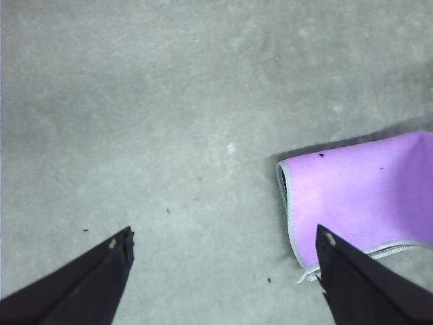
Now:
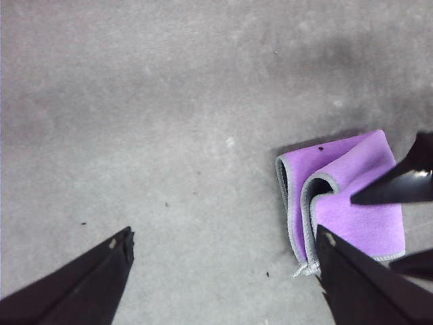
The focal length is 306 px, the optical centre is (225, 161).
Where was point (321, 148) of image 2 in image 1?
[321, 155]
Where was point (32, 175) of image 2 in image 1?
[35, 182]
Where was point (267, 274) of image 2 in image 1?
[269, 280]
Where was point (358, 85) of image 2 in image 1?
[358, 91]
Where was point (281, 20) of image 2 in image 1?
[281, 27]
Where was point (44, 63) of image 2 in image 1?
[47, 71]
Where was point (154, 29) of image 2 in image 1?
[155, 37]
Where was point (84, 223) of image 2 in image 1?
[86, 230]
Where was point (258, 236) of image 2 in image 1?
[260, 242]
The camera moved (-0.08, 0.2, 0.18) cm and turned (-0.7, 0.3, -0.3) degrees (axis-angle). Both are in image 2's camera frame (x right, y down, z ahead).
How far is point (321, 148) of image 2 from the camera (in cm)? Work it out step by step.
In image 1: (321, 155)
Lens distortion: small
Without the rotation = (321, 155) rotated by (0.7, -0.3, 0.3) degrees = (319, 152)
Shift in y = 152 - 148 = 4 px, too small to triangulate
Estimated depth ≈ 31.1 cm
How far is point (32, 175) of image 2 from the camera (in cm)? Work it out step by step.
In image 1: (35, 182)
Lens distortion: small
Without the rotation = (35, 182) rotated by (0.7, -0.3, 0.3) degrees = (33, 177)
Shift in y = 177 - 175 = 2 px, too small to triangulate
Estimated depth ≈ 26.9 cm
